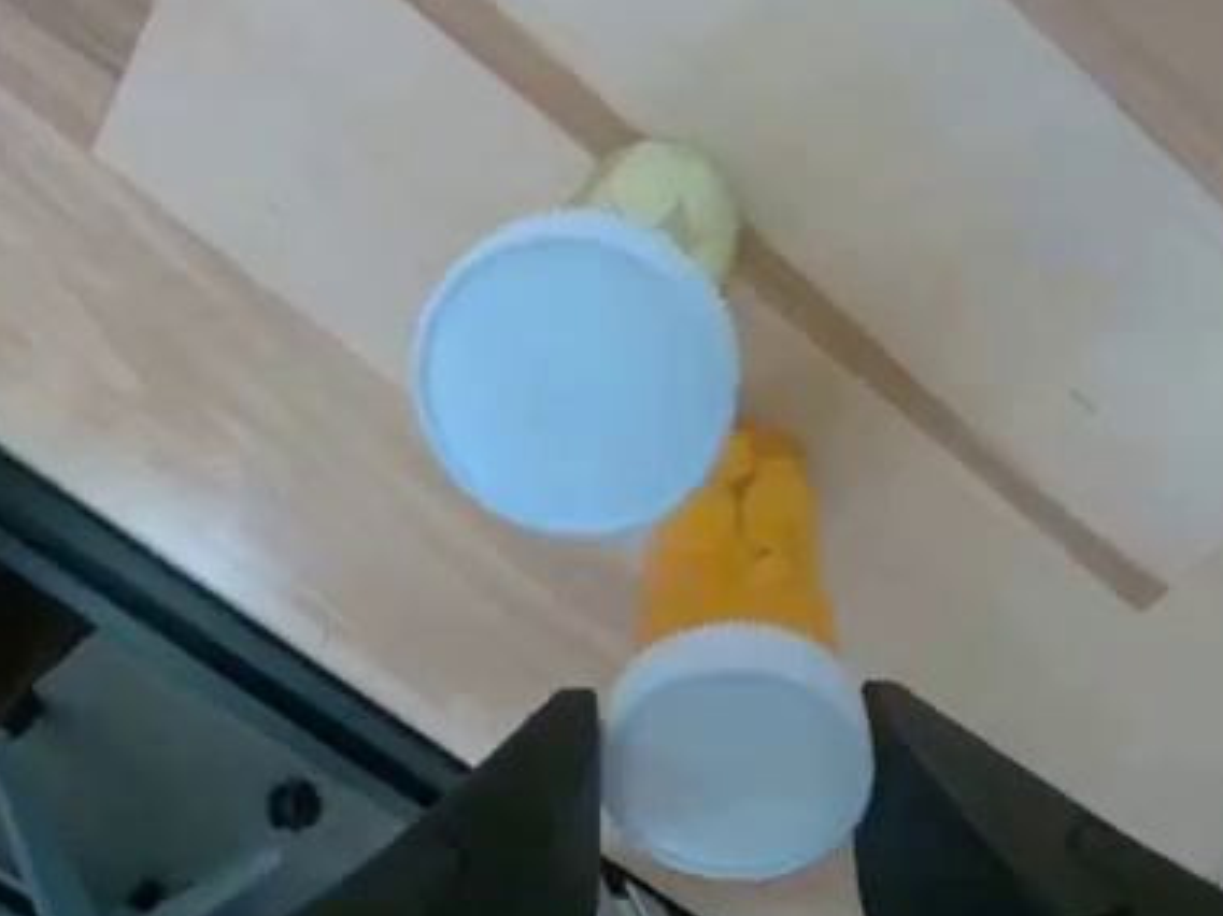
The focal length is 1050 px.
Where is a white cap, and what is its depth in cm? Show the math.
Pixel: (740, 740)
Endpoints: (605, 751), (869, 751)
Size in pixels = 869 − 605 = 264 px
Physical size ≈ 2.4 cm
Distance = focal length × physical size ÷ size in pixels = 1050 × 2.4 ÷ 264 = 9.5 cm
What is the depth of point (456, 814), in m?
0.076
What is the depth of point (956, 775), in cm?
8.3
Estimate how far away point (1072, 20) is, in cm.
11.5
